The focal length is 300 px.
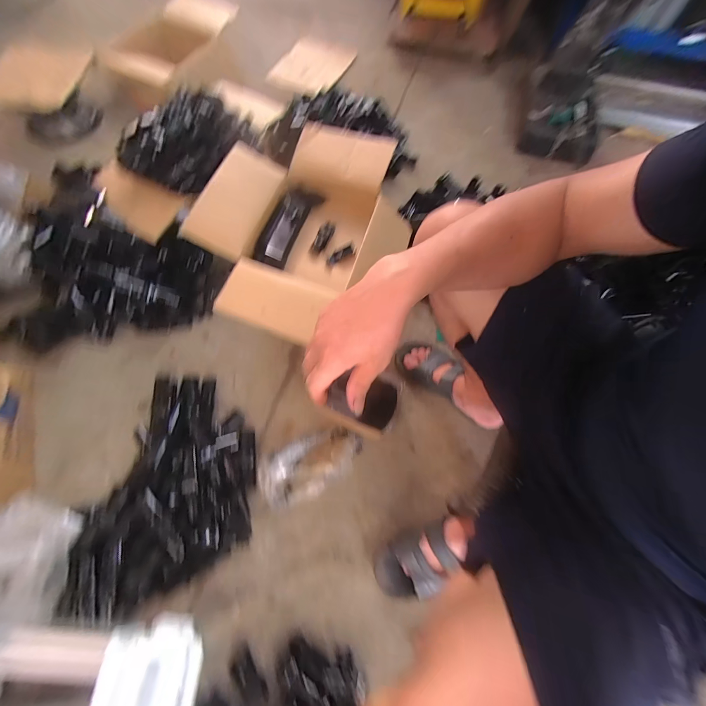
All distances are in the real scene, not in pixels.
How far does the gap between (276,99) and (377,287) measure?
1516 millimetres

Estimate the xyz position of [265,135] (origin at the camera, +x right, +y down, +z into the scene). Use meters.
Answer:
(-0.271, -0.670, 0.923)

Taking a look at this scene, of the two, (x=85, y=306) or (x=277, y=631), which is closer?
(x=277, y=631)

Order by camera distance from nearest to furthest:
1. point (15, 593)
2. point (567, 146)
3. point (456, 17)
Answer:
point (15, 593) → point (567, 146) → point (456, 17)

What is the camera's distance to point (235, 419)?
70.4 cm

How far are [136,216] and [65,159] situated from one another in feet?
2.827

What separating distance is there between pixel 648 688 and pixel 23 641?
0.804m

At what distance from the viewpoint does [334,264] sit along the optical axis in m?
0.765

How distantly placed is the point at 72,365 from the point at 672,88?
8.130ft

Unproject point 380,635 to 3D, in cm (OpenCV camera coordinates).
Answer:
(5.2, 54.1, 57.3)

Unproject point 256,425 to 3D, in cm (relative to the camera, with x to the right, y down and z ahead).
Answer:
(-23.1, 17.2, 71.3)

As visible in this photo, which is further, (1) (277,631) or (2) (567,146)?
(2) (567,146)

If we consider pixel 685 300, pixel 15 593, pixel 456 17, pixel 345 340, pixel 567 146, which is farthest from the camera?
pixel 456 17

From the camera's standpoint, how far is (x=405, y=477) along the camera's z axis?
2.203 ft

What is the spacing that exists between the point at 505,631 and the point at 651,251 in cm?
39.6

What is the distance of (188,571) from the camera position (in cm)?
58.3

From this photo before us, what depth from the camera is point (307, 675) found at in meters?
0.538

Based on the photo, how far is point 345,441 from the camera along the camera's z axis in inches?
27.22

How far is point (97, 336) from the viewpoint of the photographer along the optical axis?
2.522 ft

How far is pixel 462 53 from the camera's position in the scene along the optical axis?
1266 mm

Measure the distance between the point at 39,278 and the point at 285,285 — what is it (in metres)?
0.718

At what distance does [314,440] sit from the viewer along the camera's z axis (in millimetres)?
690

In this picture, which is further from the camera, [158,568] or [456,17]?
[456,17]
